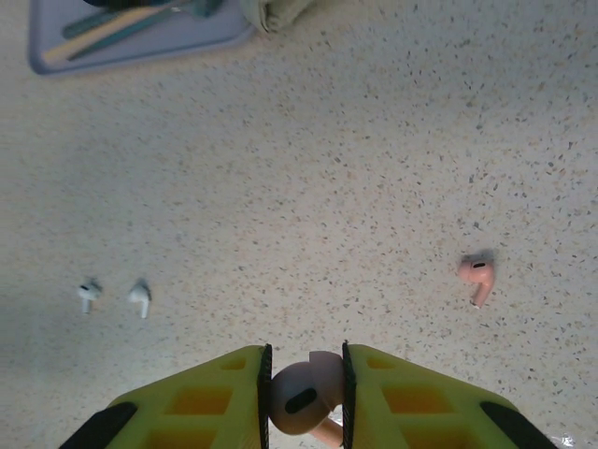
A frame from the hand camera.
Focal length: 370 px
> Which way should you move, and how far in each direction, so you point directly at the lavender tray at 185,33? Roughly is fine.
left by 112 mm and up by 86 mm
> How much more must the gripper move forward for its fingers to be level with the pink earbud at 478,271? Roughly is fine.
132 mm
> Give me the side offset to the pink earbud at 478,271, measured from the fingertips. Roughly is fine.
right by 114 mm
